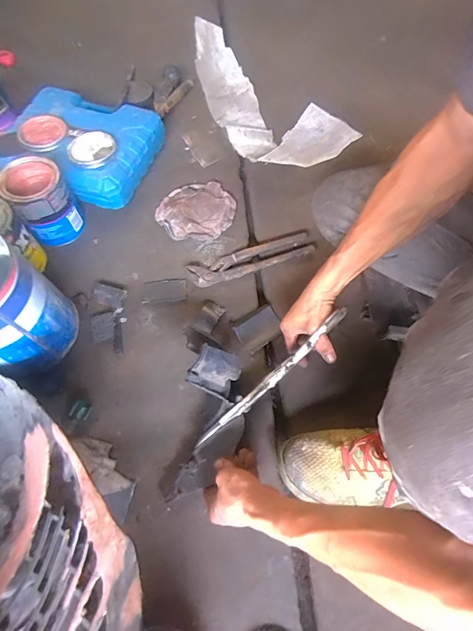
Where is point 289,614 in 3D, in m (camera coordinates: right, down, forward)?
(0.066, 0.371, 0.426)

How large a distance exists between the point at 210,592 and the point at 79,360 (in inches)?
15.07

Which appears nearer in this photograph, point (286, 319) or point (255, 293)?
point (286, 319)

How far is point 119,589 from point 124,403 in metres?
0.35

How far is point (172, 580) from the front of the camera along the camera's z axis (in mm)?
448

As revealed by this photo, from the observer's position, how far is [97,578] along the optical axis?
253 millimetres

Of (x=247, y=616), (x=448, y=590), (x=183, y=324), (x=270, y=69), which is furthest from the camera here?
(x=270, y=69)

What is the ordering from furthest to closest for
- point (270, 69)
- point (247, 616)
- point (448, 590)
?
point (270, 69)
point (247, 616)
point (448, 590)

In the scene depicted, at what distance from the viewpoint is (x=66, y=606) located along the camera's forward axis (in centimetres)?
27.0

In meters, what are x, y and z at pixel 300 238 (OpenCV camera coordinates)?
(0.124, -0.146, 0.676)

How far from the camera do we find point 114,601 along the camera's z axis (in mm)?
223

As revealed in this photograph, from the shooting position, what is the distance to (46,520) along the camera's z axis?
1.230 feet

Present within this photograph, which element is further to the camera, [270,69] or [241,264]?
[270,69]

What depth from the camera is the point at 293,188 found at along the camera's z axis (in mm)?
749

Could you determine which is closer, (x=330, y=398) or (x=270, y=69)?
(x=330, y=398)

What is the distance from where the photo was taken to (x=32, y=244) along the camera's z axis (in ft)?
2.05

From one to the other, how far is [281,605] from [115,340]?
448 millimetres

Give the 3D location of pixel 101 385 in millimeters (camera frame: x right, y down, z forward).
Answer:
(-214, 112, 566)

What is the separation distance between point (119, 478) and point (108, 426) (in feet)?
0.26

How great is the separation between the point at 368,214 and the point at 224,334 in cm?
28.6

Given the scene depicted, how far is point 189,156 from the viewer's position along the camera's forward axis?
78.6cm

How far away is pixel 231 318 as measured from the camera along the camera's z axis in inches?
24.28

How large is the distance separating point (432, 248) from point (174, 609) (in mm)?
560
